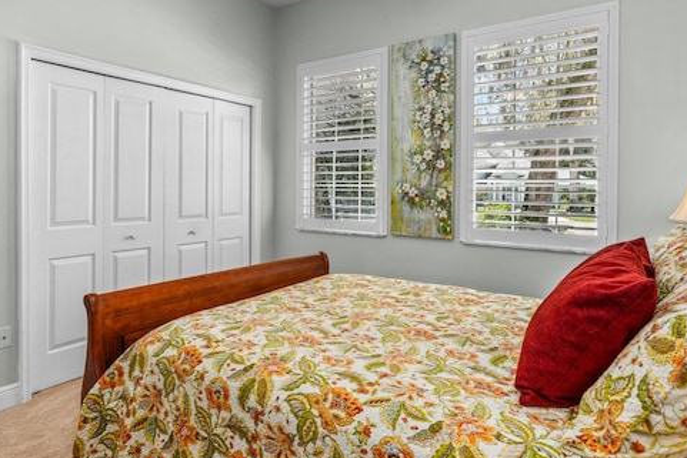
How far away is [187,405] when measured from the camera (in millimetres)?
1443

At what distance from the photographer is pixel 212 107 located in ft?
12.1

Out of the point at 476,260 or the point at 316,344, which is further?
the point at 476,260

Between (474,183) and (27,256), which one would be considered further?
(474,183)

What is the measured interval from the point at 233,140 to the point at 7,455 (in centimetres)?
258

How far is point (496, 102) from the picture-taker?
3.13m

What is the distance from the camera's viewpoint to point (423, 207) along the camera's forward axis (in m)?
3.47

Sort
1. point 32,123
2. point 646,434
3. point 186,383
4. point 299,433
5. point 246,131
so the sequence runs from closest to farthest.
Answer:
point 646,434 → point 299,433 → point 186,383 → point 32,123 → point 246,131

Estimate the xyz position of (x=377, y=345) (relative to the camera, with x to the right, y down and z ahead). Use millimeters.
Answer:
(115, 393, 1596)

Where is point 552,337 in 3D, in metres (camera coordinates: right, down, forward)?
(0.53, 0.27, 1.20)

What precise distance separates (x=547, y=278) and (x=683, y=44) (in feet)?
5.05

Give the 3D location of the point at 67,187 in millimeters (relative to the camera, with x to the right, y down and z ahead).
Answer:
(-1700, -258, 2811)

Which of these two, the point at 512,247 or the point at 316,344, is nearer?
the point at 316,344

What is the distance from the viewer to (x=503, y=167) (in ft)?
10.3

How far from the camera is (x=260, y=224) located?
13.7 feet

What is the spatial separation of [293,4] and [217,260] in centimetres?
237

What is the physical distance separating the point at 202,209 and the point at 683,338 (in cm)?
329

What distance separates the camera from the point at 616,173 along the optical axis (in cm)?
278

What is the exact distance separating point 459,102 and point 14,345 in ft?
10.4

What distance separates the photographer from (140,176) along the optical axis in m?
3.21

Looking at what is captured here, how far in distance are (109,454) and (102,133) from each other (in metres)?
2.10

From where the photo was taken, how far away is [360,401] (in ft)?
3.96

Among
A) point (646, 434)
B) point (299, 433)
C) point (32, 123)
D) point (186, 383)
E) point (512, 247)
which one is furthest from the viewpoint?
point (512, 247)
